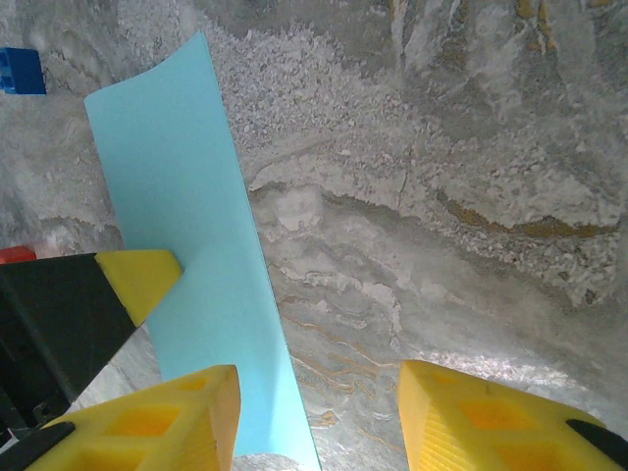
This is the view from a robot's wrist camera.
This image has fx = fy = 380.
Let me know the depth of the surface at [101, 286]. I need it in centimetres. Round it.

15 centimetres

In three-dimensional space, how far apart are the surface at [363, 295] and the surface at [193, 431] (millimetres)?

78 millimetres

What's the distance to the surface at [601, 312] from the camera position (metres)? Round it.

0.09 metres

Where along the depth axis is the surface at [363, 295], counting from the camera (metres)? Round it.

0.13 metres

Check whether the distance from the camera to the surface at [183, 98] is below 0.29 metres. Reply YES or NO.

YES

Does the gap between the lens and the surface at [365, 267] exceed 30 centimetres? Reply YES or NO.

NO

